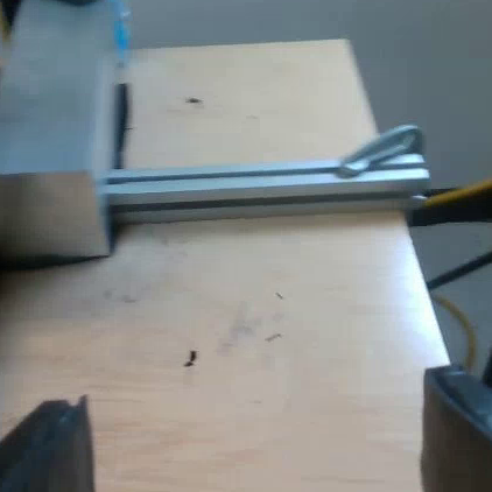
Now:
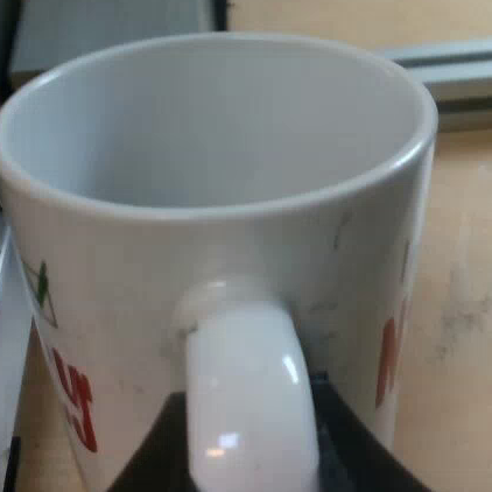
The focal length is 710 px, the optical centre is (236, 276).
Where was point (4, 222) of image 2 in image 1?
out of view
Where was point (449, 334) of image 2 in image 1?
[234, 337]
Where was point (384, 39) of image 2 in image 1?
[224, 155]
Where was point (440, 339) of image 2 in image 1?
[227, 341]
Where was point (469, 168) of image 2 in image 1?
[263, 241]
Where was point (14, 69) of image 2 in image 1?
out of view
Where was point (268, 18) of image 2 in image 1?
[150, 137]
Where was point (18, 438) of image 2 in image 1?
out of view
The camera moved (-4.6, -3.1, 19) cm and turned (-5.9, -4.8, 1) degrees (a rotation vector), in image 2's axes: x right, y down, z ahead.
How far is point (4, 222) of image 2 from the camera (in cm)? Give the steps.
In image 1: out of view, so can't triangulate
Estimated depth: about 27.1 cm
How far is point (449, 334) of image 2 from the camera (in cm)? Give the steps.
In image 1: (234, 337)
Lens distortion: small
Without the rotation = (234, 337) rotated by (5.9, 4.8, -1) degrees = (294, 263)
Disparity in x = 294 - 449 = -155 px
Pixels from centre = 294 - 236 = 58 px
Depth = (focal length * move right - pixels from centre * move ahead) / disparity = (710 * (-4.6) - 58 * 19) / (-155) = (-3266 - 1102) / (-155) = -4368 / (-155) = 28.2 cm
